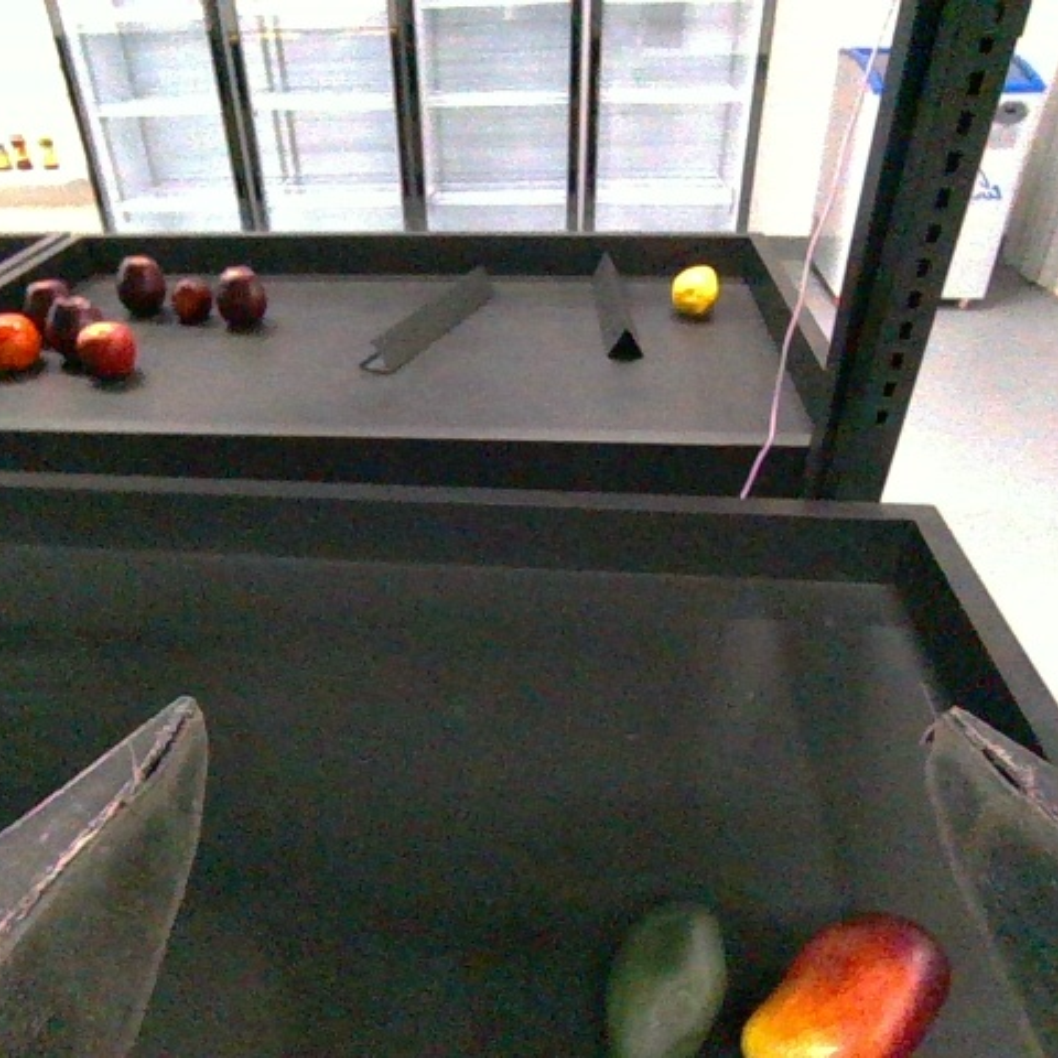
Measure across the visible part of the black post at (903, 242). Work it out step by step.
True span: about 7.3 cm
Endpoints: (855, 228), (950, 257)
Span in the image = sqrt((950 - 855)^2 + (257 - 228)^2) = 99 px
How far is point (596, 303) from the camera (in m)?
1.407
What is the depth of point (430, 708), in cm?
66.2
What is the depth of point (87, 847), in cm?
7.4
